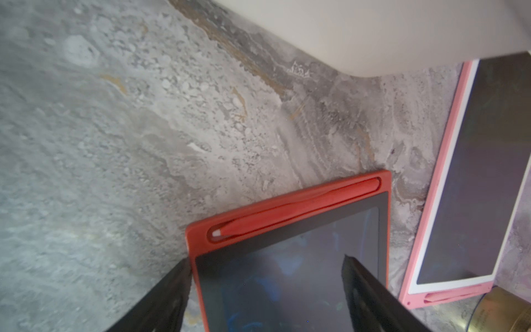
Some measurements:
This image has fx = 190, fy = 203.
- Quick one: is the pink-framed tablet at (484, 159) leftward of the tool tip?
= no
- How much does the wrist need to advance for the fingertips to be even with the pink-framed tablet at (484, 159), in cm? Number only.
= 10.9
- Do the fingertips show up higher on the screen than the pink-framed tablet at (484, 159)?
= no
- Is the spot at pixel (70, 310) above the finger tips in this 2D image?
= no
